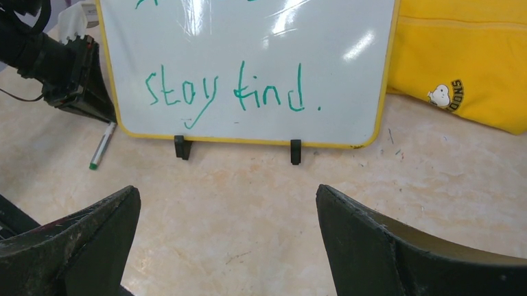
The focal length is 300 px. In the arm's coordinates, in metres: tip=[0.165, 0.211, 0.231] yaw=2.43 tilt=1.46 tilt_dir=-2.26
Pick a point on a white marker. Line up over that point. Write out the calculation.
White marker: pixel (101, 148)
Going straight down, the gripper lands at: (262, 278)
Gap right in the image ~ -0.236 m
Gap up in the image ~ 0.189 m
Image right, in the arm's axes = (cos(yaw), sin(yaw)) = (cos(2.43), sin(2.43)) = (-0.757, 0.653)
Image up, in the arm's axes = (-sin(yaw), cos(yaw)) = (-0.653, -0.757)
Move = gap right * image right + gap up * image up = -0.236 * (-0.757, 0.653) + 0.189 * (-0.653, -0.757) = (0.055, -0.297) m
New position = tip + move = (0.165, 0.211) + (0.055, -0.297) = (0.220, -0.086) m
Distance to move = sqrt(0.055**2 + (-0.297)**2) = 0.302 m
Lined up to begin with (within 0.02 m)? 0.302 >= 0.02, so no
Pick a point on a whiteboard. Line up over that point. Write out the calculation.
Whiteboard: pixel (249, 62)
Going straight down, the gripper lands at: (262, 278)
Gap right in the image ~ 0.004 m
Gap up in the image ~ 0.220 m
Image right, in the arm's axes = (cos(yaw), sin(yaw)) = (cos(2.43), sin(2.43)) = (-0.757, 0.653)
Image up, in the arm's axes = (-sin(yaw), cos(yaw)) = (-0.653, -0.757)
Move = gap right * image right + gap up * image up = 0.004 * (-0.757, 0.653) + 0.220 * (-0.653, -0.757) = (-0.147, -0.164) m
New position = tip + move = (0.165, 0.211) + (-0.147, -0.164) = (0.018, 0.047) m
Distance to move = sqrt((-0.147)**2 + (-0.164)**2) = 0.220 m
Lined up to begin with (within 0.02 m)? 0.220 >= 0.02, so no
